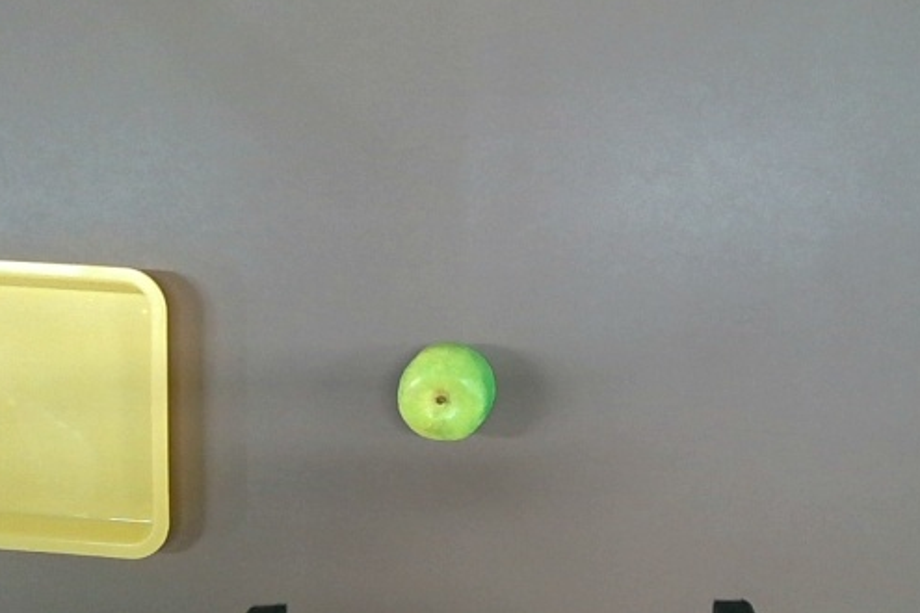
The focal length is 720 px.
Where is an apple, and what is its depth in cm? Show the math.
Location: (446, 383)
Opposite edges: (398, 391), (495, 391)
Size in pixels = 495 - 398 = 97 px
Actual size ~ 7.7 cm
Distance from the camera = focal length * actual size / size in pixels = 720 * 7.7 / 97 = 57.2 cm
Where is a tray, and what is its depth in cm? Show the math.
Location: (58, 346)
Opposite edges: (59, 264), (59, 550)
Size in pixels = 550 - 264 = 286 px
Actual size ~ 26.1 cm
Distance from the camera = focal length * actual size / size in pixels = 720 * 26.1 / 286 = 65.7 cm
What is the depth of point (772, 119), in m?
0.60
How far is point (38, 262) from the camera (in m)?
0.62
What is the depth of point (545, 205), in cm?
61.7
